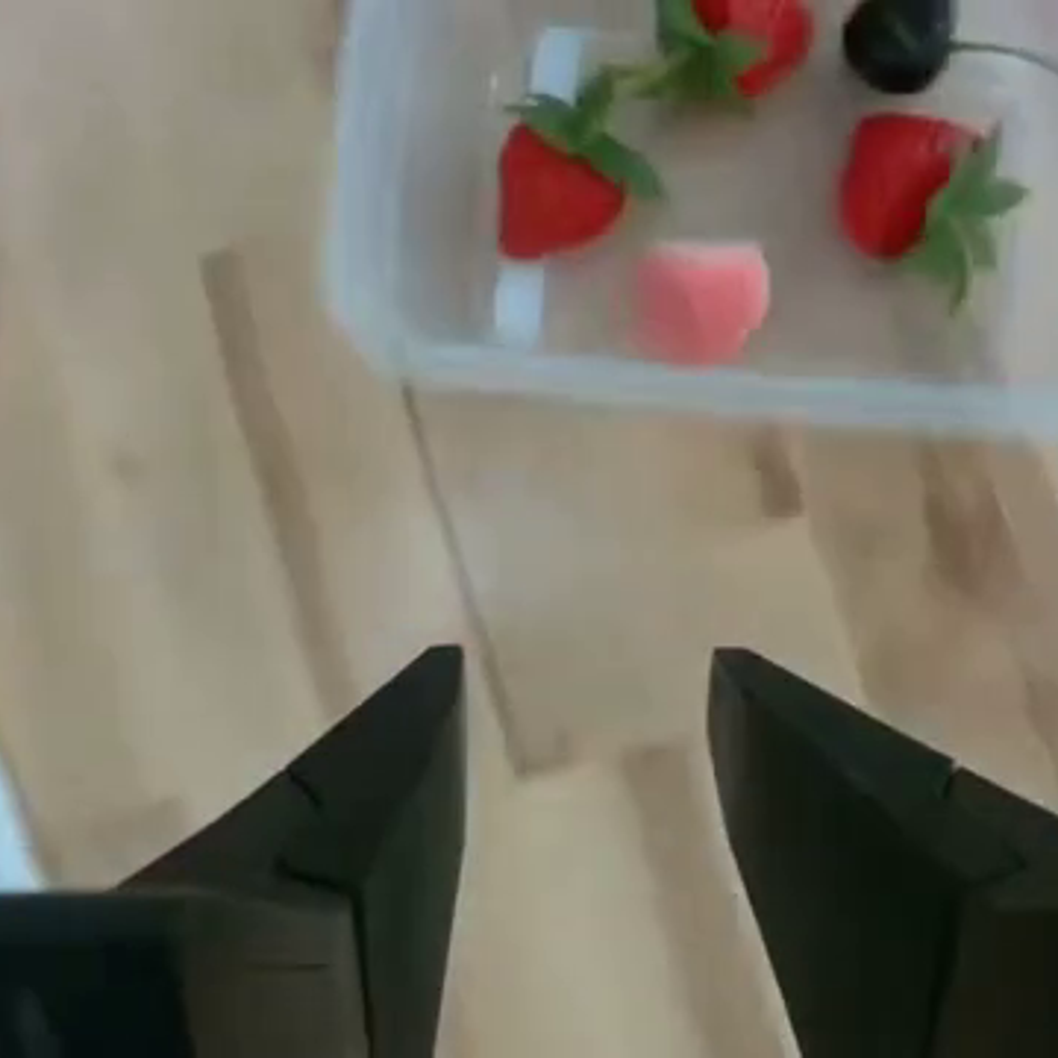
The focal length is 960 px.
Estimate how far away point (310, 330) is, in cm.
25.2
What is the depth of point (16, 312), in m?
0.263
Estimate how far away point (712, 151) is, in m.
0.238
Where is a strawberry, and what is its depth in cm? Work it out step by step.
Position in the image: (927, 195)
Opposite edges: (846, 159), (990, 225)
Span in the image = sqrt((990 - 846)**2 + (225 - 159)**2) = 158 px
Physical span ~ 3.7 cm
Depth = focal length * physical span / span in the image = 960 * 3.7 / 158 = 22.5 cm
